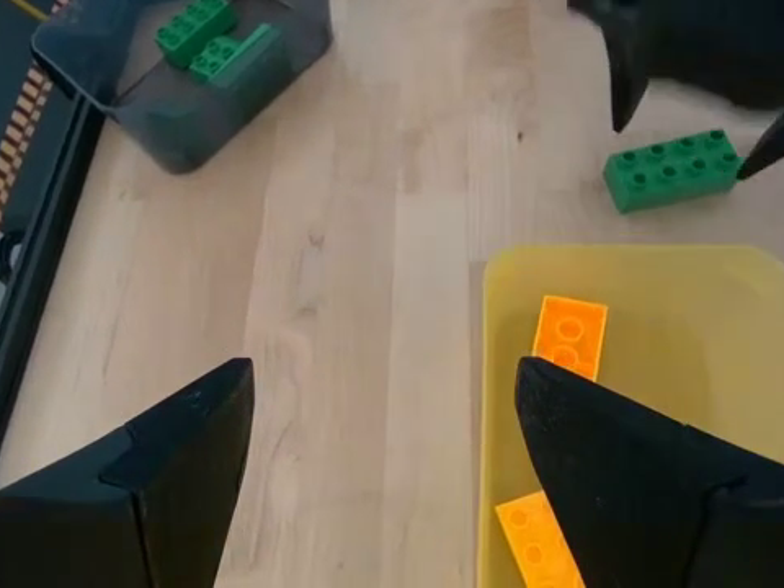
<question>Could you tell me the side and height adjustment to line the gripper up with the green block at (x=670, y=172)?
Options: right 18.0 cm, down 2.1 cm | left 18.0 cm, down 2.1 cm | left 18.0 cm, up 2.1 cm | right 18.0 cm, up 2.1 cm</question>
<answer>right 18.0 cm, up 2.1 cm</answer>
<question>How much does the wrist need to advance for the fingertips to be even with the yellow bin at (x=708, y=358)?
Options: 30.8 cm | 6.9 cm | 14.6 cm | 65.4 cm</question>
<answer>14.6 cm</answer>
<question>How far to go forward till I'm level with the green block at (x=670, y=172)?
Options: 21.0 cm | 30.7 cm</question>
<answer>21.0 cm</answer>
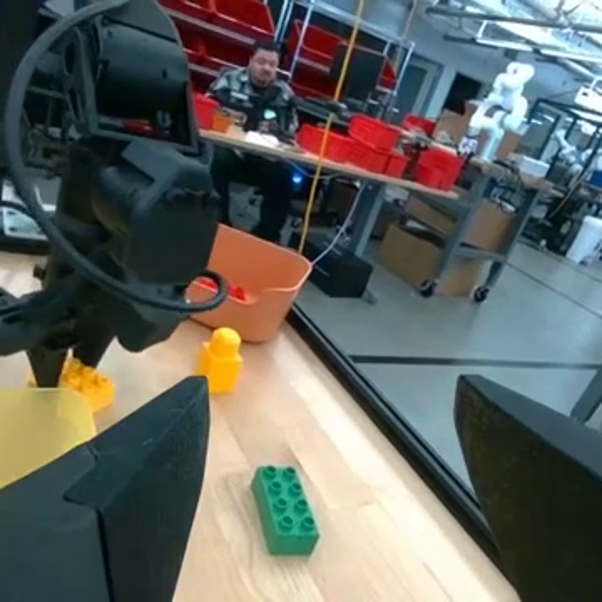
<question>Could you tell me the side and height adjustment to line the gripper up with the green block at (x=288, y=524)?
Options: left 0.4 cm, down 20.8 cm | left 0.4 cm, up 20.8 cm</question>
<answer>left 0.4 cm, down 20.8 cm</answer>
<question>How much does the wrist need to advance for the fingertips to be even with the green block at (x=288, y=524)?
Options: 18.9 cm | 9.6 cm | 4.9 cm</question>
<answer>18.9 cm</answer>
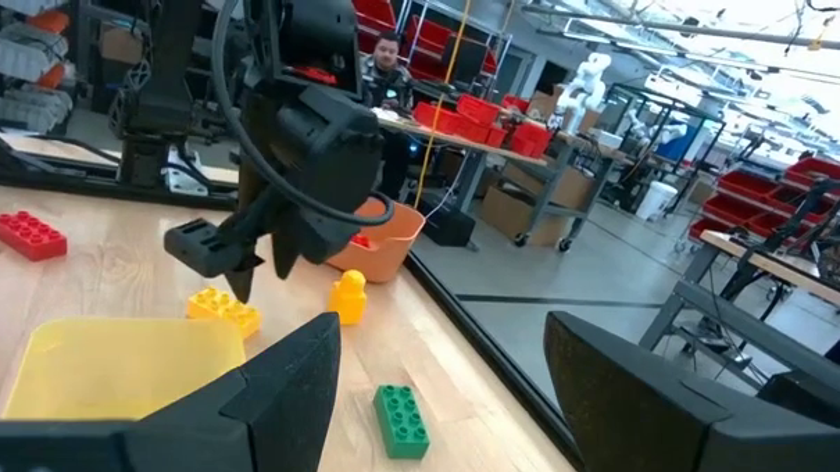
<question>Could you tell me the side and height adjustment to line the gripper up with the green block at (x=406, y=437)?
Options: left 0.4 cm, down 20.7 cm | left 0.4 cm, up 20.7 cm</question>
<answer>left 0.4 cm, down 20.7 cm</answer>
<question>How much does the wrist need to advance for the fingertips to be even with the yellow bin at (x=107, y=368)?
Options: 34.7 cm | 8.0 cm | 16.7 cm | 3.9 cm</question>
<answer>16.7 cm</answer>
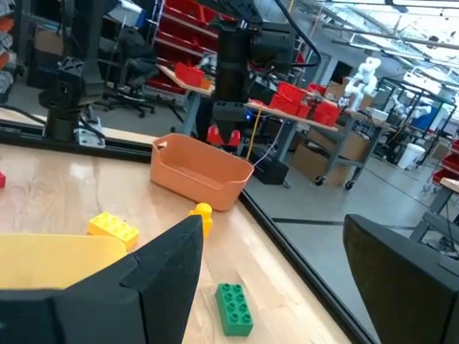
<question>Could you tell me the side and height adjustment to line the gripper up with the yellow bin at (x=25, y=261)?
Options: left 22.6 cm, up 13.2 cm | right 22.6 cm, up 13.2 cm | right 22.6 cm, down 13.2 cm | left 22.6 cm, down 13.2 cm</question>
<answer>left 22.6 cm, down 13.2 cm</answer>
<question>How much does the wrist need to advance for the fingertips to be even with the green block at (x=237, y=324)?
Options: 2.1 cm | 17.1 cm | 8.5 cm | 4.2 cm</question>
<answer>17.1 cm</answer>
